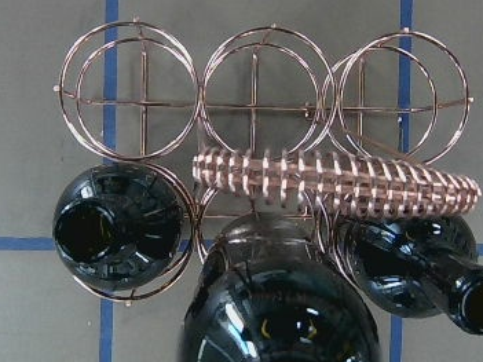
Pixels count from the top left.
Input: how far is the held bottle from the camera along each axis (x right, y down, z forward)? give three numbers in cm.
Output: (0.6, 4.6, 19.5)
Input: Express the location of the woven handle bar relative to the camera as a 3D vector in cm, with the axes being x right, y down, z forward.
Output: (2.3, 0.5, 19.4)
